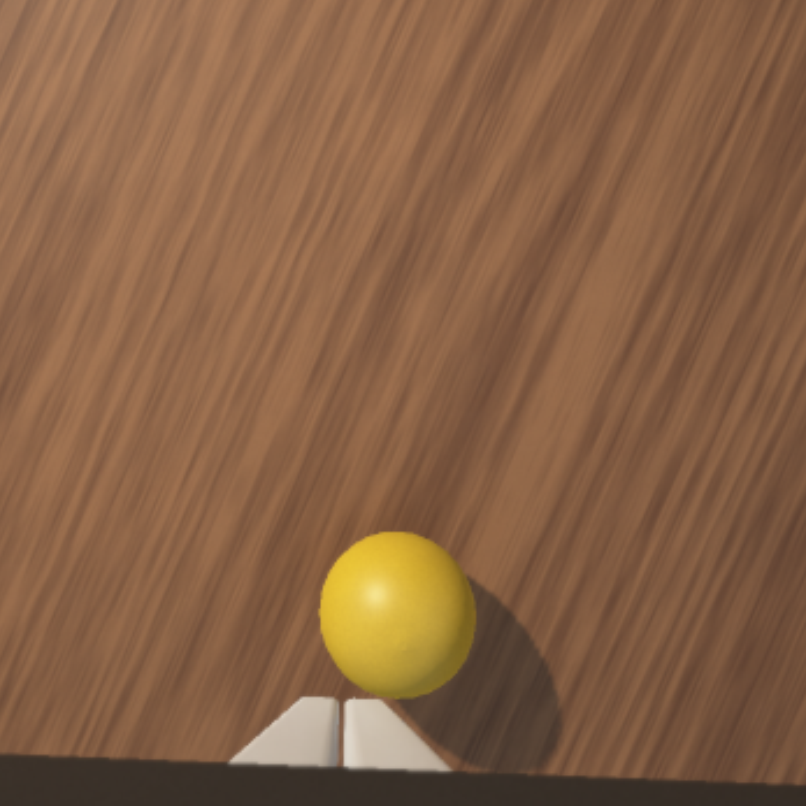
Please check if the fingers are aligned to the ball within 0.9 cm. Reply YES or NO.
NO

Tell me the sideways offset of the point at (142,495) relative to the end effector. (Unit: centimeters)
6.2 cm to the left

How much do the fingers need to go left or right to get in line with the point at (249,193), in centimeters?
2.9 cm to the left

Tell me how much farther the gripper must advance to line up with the ball. (Unit: centimeters)
8.2 cm

